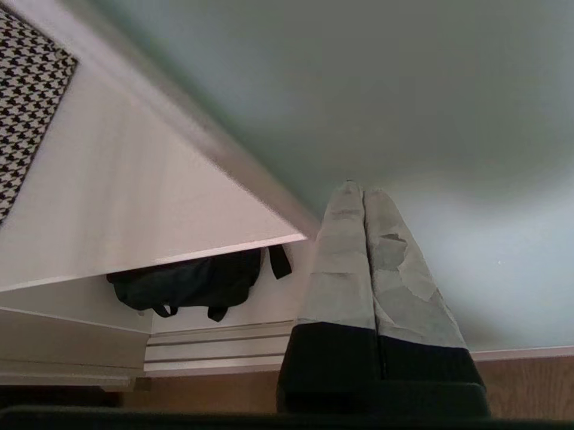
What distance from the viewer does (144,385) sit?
3.551ft

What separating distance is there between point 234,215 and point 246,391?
653 millimetres

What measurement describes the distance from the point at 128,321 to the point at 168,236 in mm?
596

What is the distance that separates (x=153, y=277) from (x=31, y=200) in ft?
1.014

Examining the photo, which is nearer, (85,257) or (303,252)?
(85,257)

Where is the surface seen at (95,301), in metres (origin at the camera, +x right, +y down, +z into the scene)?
(-0.446, 0.204, 0.935)

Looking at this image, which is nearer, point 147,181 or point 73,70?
point 147,181

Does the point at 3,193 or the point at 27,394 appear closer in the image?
the point at 3,193

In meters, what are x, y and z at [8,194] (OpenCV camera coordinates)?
(-0.484, -0.036, 0.709)

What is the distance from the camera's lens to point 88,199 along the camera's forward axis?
2.076 feet

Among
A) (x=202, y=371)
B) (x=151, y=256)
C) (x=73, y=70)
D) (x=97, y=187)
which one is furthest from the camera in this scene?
(x=202, y=371)

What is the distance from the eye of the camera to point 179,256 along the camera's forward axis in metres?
0.508

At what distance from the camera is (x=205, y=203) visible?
0.521 meters

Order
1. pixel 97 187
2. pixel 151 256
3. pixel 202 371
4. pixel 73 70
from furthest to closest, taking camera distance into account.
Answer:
pixel 202 371 → pixel 73 70 → pixel 97 187 → pixel 151 256

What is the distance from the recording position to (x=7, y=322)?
0.793m

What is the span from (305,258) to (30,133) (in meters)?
0.605

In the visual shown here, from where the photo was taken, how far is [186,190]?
54.5 cm

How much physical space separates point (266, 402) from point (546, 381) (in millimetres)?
622

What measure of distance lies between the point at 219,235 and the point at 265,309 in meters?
0.503

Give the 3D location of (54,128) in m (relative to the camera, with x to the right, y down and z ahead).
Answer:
(-0.438, -0.165, 0.764)

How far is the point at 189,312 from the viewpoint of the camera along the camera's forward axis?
103.5 centimetres

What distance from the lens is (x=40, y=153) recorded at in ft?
2.458

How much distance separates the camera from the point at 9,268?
25.65 inches
